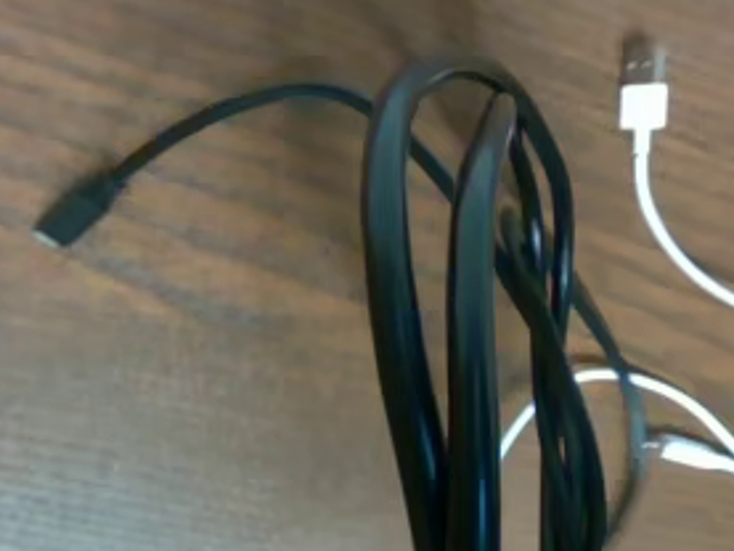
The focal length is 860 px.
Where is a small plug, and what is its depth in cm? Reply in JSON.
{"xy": [86, 202], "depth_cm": 24.2}
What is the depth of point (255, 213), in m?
0.255
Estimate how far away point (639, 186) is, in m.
0.288
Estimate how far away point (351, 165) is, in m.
0.263
